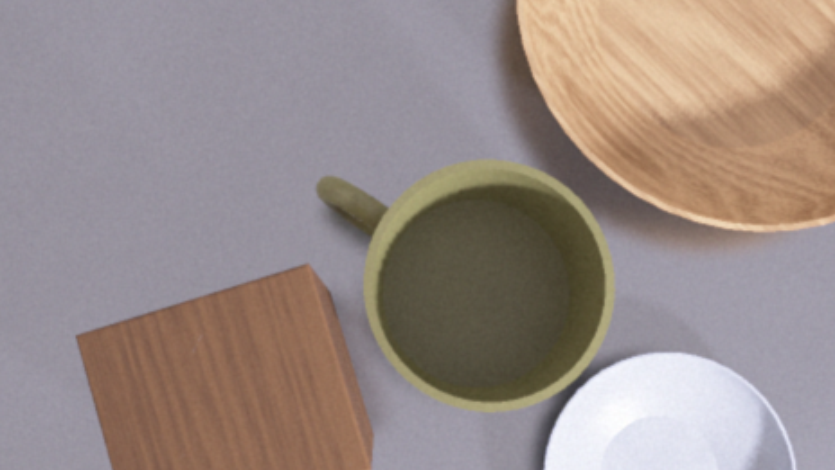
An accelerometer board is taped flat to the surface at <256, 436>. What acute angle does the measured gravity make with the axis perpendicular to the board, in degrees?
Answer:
about 0 deg
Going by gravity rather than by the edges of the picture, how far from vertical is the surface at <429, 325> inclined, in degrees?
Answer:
about 90 deg
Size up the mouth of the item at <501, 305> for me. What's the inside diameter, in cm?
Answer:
about 8.3 cm
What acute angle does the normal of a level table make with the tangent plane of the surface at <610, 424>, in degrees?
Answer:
about 69 deg
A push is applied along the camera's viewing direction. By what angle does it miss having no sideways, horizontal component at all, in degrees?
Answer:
about 5 deg
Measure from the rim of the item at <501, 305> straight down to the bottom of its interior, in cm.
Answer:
about 6.9 cm
